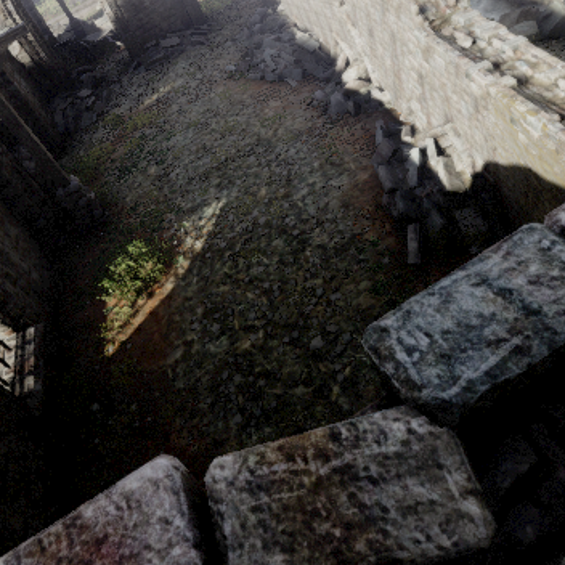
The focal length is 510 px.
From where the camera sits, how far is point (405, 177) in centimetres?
892

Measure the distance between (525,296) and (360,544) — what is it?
0.65 m

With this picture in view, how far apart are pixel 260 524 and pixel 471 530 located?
1.40 ft

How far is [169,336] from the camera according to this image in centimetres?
891

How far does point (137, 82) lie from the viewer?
58.5ft

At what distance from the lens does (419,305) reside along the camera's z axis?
4.45ft

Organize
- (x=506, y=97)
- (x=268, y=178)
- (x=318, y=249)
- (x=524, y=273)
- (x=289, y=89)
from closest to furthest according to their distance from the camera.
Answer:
1. (x=524, y=273)
2. (x=506, y=97)
3. (x=318, y=249)
4. (x=268, y=178)
5. (x=289, y=89)

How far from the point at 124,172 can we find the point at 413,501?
13.3 m

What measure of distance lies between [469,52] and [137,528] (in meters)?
7.30

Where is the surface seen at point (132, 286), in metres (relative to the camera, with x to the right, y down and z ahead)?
(-2.96, 0.03, 9.99)

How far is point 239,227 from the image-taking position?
1008cm

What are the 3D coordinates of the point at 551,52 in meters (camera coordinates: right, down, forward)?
(6.31, -5.47, 11.93)

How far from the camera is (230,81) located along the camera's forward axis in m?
15.0

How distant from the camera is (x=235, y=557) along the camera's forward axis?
1201mm

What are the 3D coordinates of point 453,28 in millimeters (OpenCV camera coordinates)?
(2537, -3797, 7337)

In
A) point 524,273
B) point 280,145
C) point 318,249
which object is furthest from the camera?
point 280,145

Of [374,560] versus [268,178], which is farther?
[268,178]

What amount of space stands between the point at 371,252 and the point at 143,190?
256 inches

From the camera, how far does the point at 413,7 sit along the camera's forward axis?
7.72 metres

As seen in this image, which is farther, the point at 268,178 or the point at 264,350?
the point at 268,178

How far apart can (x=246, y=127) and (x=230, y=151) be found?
97 cm

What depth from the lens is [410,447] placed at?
1210 millimetres

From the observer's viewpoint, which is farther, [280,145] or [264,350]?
[280,145]
